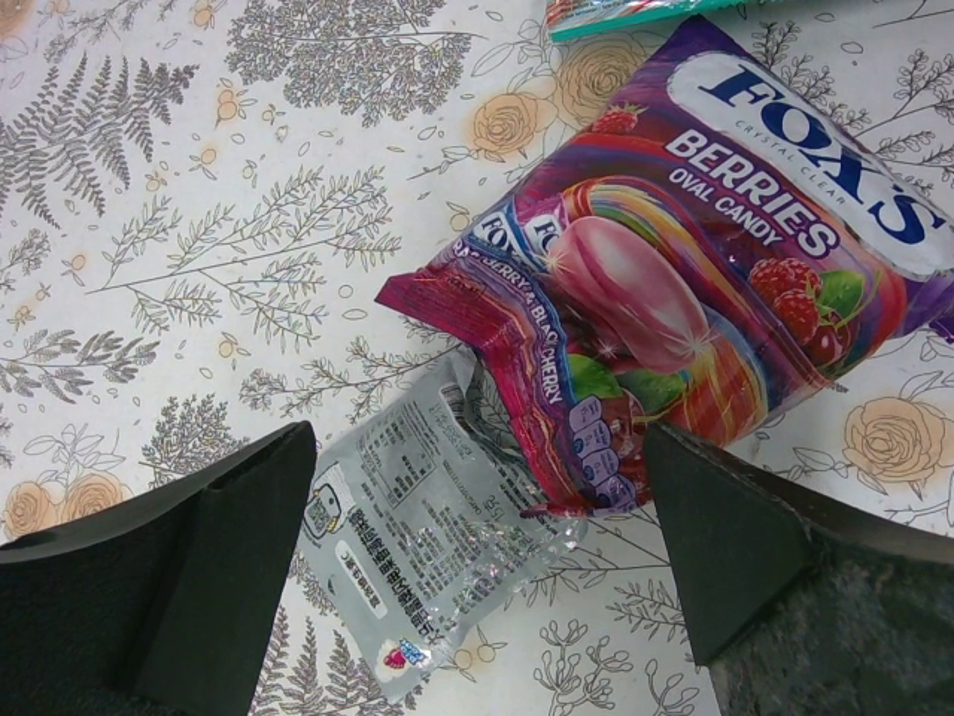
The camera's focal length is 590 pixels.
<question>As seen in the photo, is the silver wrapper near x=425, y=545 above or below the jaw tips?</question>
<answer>In the photo, the silver wrapper near x=425, y=545 is below the jaw tips.</answer>
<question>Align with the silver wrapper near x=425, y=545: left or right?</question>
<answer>Left, that's it.</answer>
